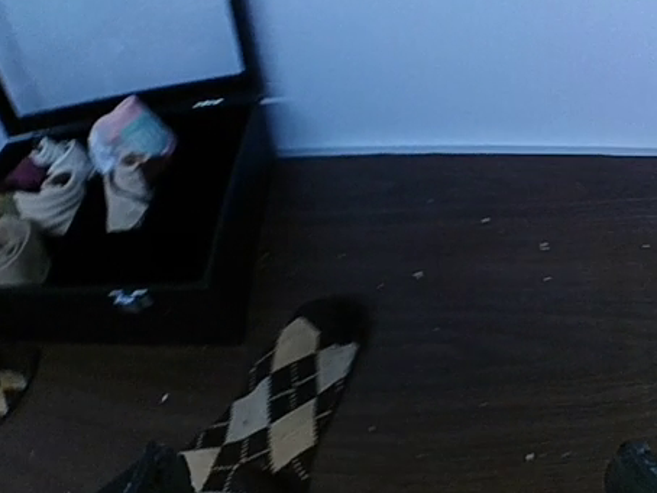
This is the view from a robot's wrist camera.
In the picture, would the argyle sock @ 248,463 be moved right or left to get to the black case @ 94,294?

Left.

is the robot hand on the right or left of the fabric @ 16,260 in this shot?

Right.

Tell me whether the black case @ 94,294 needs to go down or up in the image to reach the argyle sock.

Down.

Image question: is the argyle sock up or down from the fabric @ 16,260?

Down.

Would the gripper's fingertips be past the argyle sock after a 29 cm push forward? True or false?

True.

